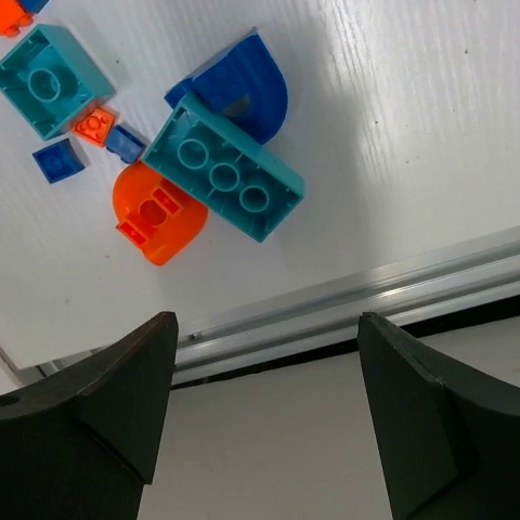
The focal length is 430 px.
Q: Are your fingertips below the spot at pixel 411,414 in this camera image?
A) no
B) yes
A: A) no
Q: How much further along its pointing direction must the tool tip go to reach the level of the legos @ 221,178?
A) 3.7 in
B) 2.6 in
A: B) 2.6 in
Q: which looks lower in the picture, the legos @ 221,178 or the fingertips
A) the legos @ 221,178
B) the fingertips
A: B) the fingertips
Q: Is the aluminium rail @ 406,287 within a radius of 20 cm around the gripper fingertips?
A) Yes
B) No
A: A) Yes
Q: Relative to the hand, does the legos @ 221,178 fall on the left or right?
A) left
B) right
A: A) left
